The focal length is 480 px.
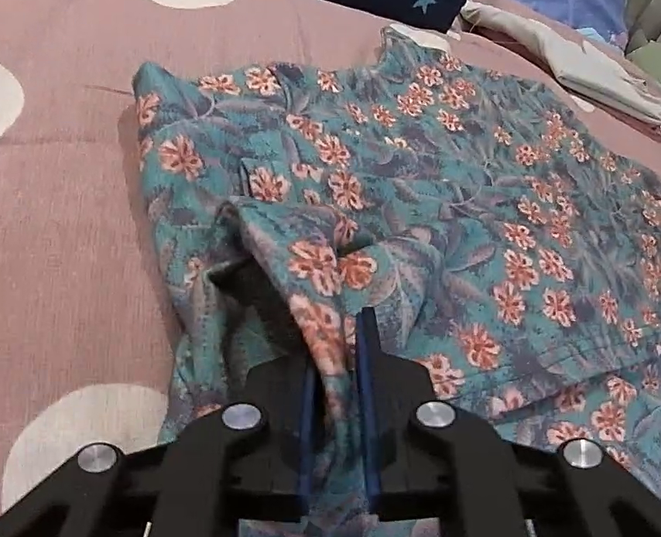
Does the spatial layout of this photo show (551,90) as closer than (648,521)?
No

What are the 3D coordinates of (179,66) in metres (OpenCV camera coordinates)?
(-0.081, -0.103, 0.225)

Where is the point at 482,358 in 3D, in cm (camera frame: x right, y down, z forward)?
(5.6, 3.5, 17.0)

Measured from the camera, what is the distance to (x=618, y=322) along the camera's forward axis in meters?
0.215

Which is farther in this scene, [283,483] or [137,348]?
[137,348]

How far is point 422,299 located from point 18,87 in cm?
20.8

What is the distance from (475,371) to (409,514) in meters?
0.103

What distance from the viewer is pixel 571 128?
1.171 feet

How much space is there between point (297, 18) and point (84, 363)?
0.891ft

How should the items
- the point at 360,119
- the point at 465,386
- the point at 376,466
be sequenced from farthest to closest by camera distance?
the point at 360,119 > the point at 465,386 > the point at 376,466

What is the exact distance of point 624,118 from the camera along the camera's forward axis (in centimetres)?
46.7

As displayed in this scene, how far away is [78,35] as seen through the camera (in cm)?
21.8

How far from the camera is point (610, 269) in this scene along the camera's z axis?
24.6 cm

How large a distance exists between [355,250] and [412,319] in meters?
0.035

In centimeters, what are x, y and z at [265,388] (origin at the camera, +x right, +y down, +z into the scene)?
(-1.3, 2.5, 9.6)

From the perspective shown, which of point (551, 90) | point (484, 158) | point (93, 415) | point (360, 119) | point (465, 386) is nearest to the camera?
point (93, 415)

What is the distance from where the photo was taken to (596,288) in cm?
22.7

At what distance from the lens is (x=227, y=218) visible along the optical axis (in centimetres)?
15.2

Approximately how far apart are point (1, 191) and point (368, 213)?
0.149 m

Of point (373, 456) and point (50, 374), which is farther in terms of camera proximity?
point (50, 374)

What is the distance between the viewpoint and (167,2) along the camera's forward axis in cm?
26.4

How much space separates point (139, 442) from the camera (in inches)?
4.71
